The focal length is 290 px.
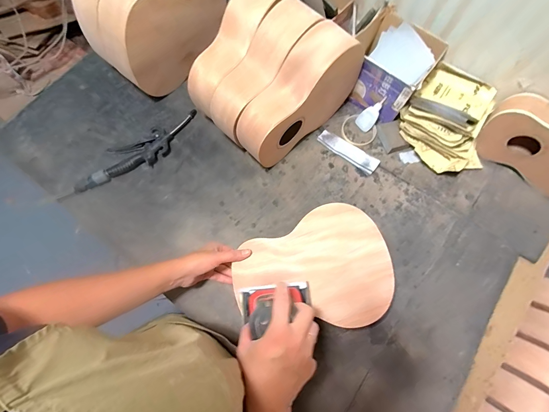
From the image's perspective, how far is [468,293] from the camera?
597mm

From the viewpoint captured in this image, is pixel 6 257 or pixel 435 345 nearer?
pixel 435 345

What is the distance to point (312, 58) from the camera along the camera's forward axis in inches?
20.22

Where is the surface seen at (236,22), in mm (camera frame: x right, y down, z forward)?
(-73, -359, 559)

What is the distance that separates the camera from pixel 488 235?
2.060ft

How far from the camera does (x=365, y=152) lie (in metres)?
0.692

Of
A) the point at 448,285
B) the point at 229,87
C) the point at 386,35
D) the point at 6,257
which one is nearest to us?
the point at 229,87

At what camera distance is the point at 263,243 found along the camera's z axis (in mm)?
559

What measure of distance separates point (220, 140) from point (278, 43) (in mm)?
260

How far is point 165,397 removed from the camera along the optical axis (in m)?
0.228

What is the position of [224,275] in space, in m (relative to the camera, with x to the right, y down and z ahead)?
(-0.105, 0.147, 0.604)

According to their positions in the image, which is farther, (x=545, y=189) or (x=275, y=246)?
(x=545, y=189)

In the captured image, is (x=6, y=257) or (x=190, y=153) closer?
(x=190, y=153)

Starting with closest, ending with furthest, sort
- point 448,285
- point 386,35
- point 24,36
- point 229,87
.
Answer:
1. point 229,87
2. point 448,285
3. point 386,35
4. point 24,36

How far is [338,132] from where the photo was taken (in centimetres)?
71.4

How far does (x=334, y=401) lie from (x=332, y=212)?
0.356 metres

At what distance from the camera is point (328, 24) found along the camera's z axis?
1.689ft

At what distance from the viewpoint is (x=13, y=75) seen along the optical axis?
1.374 metres

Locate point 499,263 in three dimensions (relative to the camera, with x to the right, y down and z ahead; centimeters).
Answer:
(48.1, 12.3, 61.4)

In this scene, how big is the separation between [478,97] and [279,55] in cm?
46.3

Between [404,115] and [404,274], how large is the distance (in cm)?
35.8

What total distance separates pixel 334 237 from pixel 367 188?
0.185 metres

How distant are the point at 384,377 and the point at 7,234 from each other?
1.958 meters
